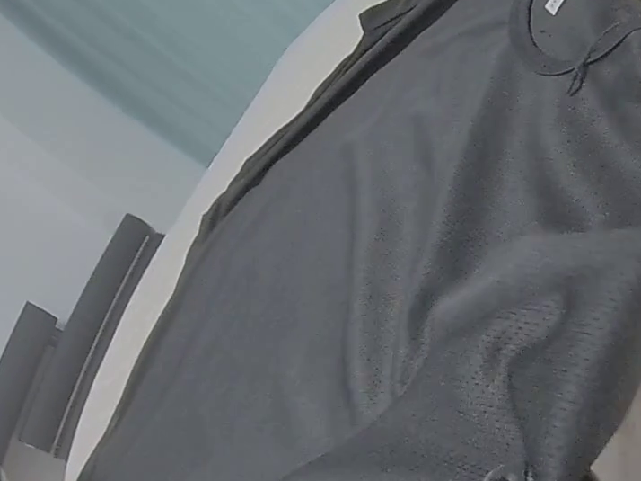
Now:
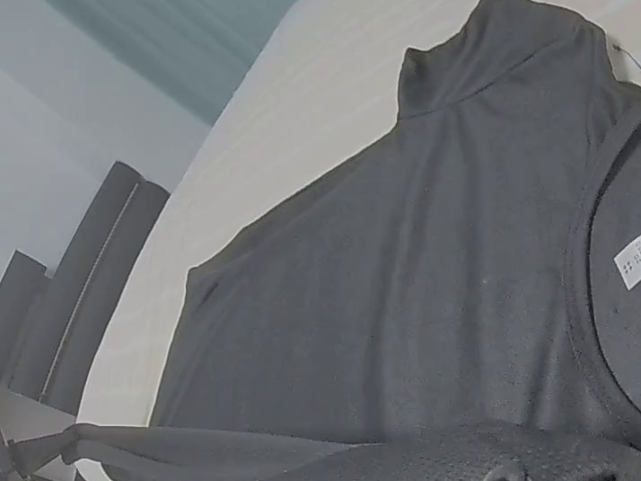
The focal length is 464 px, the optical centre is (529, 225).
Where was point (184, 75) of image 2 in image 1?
[189, 126]
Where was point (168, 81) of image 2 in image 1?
[174, 133]
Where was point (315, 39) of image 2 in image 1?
[303, 59]
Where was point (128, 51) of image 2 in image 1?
[134, 105]
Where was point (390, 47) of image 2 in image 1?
hidden
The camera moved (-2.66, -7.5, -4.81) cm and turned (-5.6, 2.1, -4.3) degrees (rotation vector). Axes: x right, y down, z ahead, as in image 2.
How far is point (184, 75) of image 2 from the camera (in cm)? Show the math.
In image 1: (189, 126)
Lens distortion: too large to triangulate
Depth by eye: about 199.1 cm
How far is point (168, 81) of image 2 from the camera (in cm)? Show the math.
In image 1: (174, 133)
Lens distortion: too large to triangulate
Depth by eye: about 202.0 cm
